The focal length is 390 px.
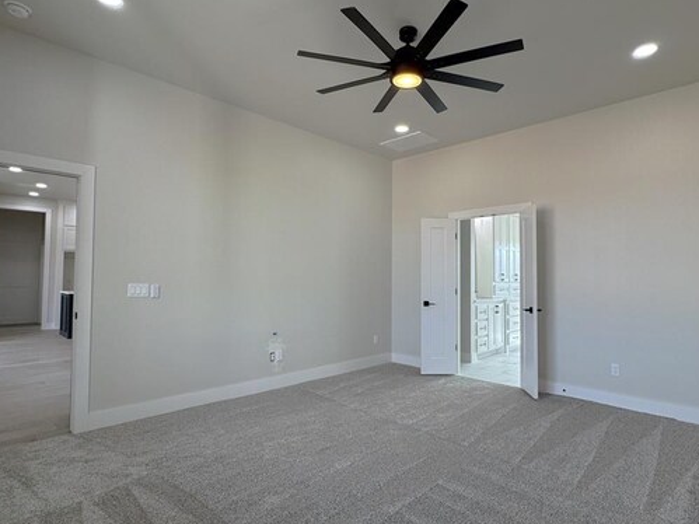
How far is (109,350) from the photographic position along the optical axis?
355 cm

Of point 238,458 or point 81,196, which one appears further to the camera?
point 81,196

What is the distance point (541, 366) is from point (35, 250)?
12319 millimetres

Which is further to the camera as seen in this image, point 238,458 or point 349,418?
point 349,418

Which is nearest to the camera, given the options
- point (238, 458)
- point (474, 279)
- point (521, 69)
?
point (238, 458)

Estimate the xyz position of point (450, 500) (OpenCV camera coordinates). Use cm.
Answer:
(61, 142, 227)

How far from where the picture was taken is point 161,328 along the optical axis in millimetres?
3849

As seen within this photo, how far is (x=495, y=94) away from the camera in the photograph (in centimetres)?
384

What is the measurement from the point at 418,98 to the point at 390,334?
11.7ft

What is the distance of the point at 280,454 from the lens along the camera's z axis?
2929 mm

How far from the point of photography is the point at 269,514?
219 cm

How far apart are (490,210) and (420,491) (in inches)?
144

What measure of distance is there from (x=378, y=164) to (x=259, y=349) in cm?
332

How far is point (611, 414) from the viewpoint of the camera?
12.1 ft

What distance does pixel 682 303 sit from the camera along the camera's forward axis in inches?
140

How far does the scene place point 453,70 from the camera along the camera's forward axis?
352 cm

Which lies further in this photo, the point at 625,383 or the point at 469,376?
the point at 469,376

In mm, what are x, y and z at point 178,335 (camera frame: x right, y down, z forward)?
(-1682, 730, 3950)

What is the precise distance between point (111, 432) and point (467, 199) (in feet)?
15.6

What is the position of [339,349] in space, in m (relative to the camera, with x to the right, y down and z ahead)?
(-0.12, 1.21, 5.38)

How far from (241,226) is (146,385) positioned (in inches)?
72.9

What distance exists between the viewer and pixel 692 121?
3.54 m

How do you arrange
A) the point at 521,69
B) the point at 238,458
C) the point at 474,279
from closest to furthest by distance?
the point at 238,458
the point at 521,69
the point at 474,279
